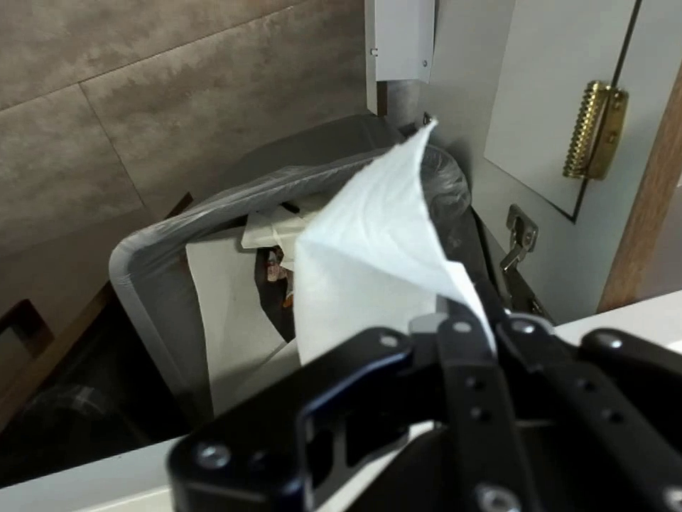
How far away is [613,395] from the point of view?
92mm

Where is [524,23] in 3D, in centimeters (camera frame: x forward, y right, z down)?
(43.5, 15.5, -19.6)

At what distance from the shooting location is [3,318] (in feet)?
1.81

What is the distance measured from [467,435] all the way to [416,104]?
985mm

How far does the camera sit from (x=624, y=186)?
270mm

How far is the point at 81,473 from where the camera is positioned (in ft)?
1.01

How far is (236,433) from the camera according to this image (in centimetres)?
9.1

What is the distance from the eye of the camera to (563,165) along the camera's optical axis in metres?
0.34

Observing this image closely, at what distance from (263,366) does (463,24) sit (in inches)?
21.13

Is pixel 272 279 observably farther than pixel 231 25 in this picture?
No

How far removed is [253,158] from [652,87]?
79.9 centimetres

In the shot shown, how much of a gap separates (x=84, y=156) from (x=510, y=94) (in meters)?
0.97

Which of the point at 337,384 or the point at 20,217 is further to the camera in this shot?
the point at 20,217

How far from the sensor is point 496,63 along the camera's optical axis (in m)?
0.51

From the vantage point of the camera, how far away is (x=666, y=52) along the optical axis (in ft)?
0.80

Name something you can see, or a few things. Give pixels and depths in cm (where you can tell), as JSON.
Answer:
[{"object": "wipe", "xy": [361, 242]}, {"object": "open bin", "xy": [137, 285], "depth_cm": 59.0}]

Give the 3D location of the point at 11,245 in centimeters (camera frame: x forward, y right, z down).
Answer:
(122.4, -74.9, -2.3)

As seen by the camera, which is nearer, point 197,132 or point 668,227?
point 668,227
